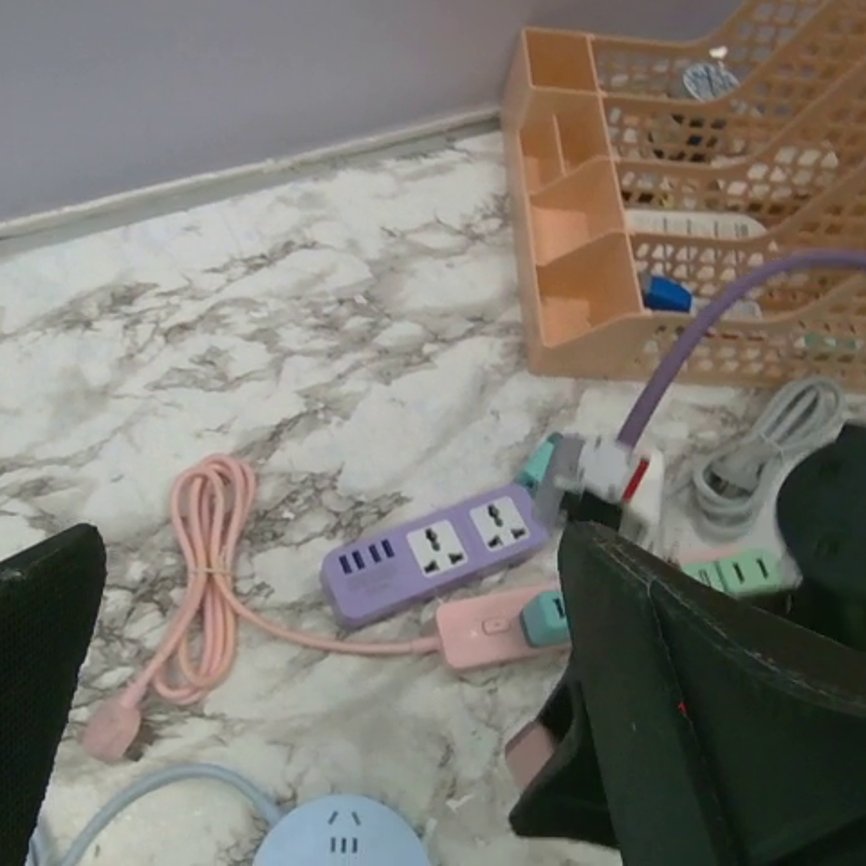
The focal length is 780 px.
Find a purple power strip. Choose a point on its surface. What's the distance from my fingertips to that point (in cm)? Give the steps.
Where the fingertips would meet: pixel (331, 540), depth ≈ 14.9 cm
Purple power strip: pixel (439, 551), depth ≈ 53.7 cm
Ahead = object depth - fingertip depth = 53.7 - 14.9 = 38.8 cm
Right of the fingertips ≈ 5.5 cm
Down from the fingertips ≈ 5.6 cm
Total distance = √(ahead² + right² + down²) = √(38.8² + 5.5² + 5.6²) = 39.6 cm
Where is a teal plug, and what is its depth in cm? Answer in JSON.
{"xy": [545, 626], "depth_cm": 48.0}
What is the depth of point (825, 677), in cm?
7.6
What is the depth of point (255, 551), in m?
0.555
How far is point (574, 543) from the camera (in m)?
0.141
